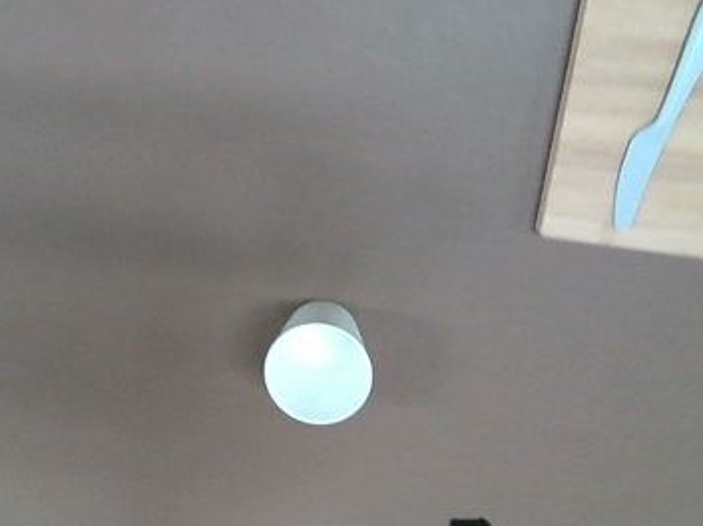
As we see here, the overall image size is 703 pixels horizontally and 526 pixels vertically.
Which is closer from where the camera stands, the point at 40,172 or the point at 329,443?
the point at 40,172

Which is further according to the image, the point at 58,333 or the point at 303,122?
the point at 58,333

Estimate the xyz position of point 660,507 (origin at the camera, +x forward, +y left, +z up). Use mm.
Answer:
(663, -253, -201)

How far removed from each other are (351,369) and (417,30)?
9.72 inches

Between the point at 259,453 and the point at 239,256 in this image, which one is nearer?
the point at 239,256

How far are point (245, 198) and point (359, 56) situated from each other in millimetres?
136

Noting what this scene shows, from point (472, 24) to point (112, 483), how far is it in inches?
18.97

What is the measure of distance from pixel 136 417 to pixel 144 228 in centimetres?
16.8

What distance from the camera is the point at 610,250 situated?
0.603 m

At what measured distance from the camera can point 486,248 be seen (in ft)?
1.980

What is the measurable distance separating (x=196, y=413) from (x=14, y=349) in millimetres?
164

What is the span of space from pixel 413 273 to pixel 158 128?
227mm

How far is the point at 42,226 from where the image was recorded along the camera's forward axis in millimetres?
600

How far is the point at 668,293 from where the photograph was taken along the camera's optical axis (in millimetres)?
612

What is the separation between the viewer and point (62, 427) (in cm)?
65.0

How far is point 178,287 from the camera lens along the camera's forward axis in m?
0.614

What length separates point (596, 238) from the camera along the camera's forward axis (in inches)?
23.19

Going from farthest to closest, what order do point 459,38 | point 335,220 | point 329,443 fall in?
point 329,443
point 335,220
point 459,38

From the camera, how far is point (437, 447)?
0.651m

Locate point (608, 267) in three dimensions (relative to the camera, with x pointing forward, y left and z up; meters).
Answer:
(0.607, -0.194, -0.004)

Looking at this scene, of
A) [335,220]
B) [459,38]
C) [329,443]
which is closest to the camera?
[459,38]

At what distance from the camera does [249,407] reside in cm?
64.2

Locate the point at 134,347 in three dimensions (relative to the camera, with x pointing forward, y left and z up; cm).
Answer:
(62.9, 18.1, -7.1)
